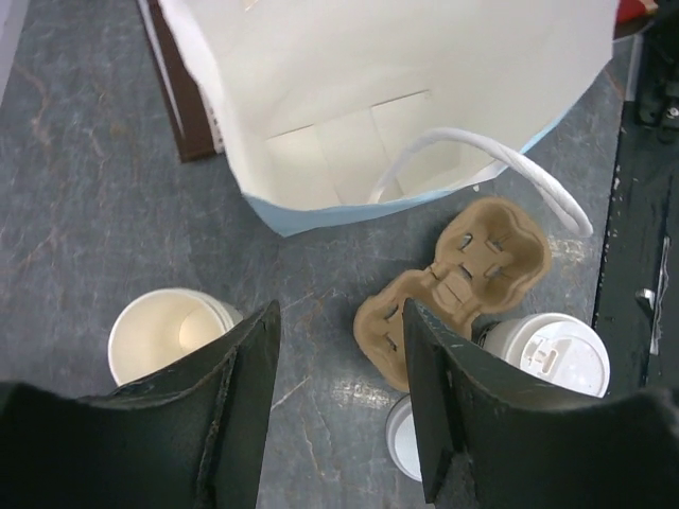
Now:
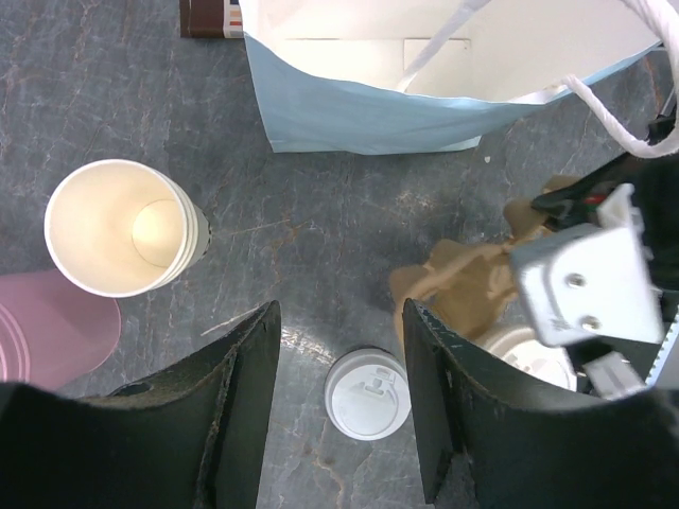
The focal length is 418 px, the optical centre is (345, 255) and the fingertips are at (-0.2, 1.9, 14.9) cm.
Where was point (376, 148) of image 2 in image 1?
[371, 217]
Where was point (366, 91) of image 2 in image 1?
[347, 209]
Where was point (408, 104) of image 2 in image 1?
[385, 207]
